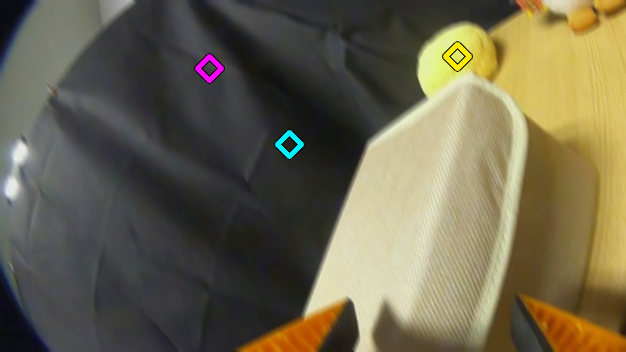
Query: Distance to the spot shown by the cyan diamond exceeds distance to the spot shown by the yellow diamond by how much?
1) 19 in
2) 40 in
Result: 1) 19 in
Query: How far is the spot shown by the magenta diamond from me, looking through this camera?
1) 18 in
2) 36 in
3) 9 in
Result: 2) 36 in
